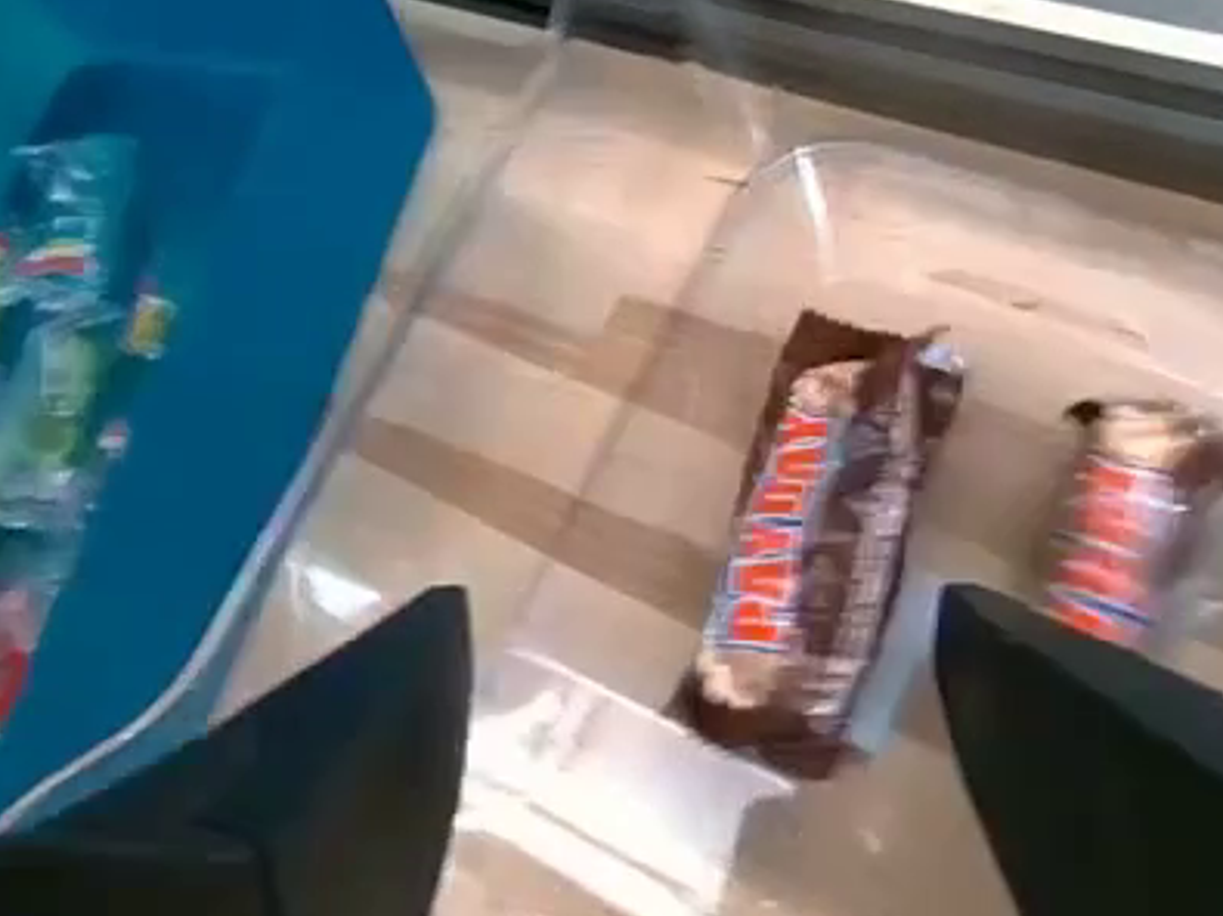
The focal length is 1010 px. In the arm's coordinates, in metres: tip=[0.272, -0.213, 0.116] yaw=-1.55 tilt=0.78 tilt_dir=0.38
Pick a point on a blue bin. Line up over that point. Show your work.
Blue bin: at (159, 20)
Going straight down, the gripper lands at: (851, 723)
Offset right in the image: about -0.201 m
Offset up in the image: about 0.227 m
Image right, in the arm's axes = (cos(yaw), sin(yaw)) = (cos(-1.55), sin(-1.55)) = (0.021, -1.000)
Image up, in the arm's axes = (-sin(yaw), cos(yaw)) = (1.000, 0.021)
Move = offset right * image right + offset up * image up = -0.201 * (0.021, -1.000) + 0.227 * (1.000, 0.021) = (0.223, 0.206) m
New position = tip + move = (0.272, -0.213) + (0.223, 0.206) = (0.495, -0.007) m
Distance to move = sqrt(0.223^2 + 0.206^2) = 0.304 m
Lined up to begin with (within 0.02 m)? 0.304 >= 0.02, so no
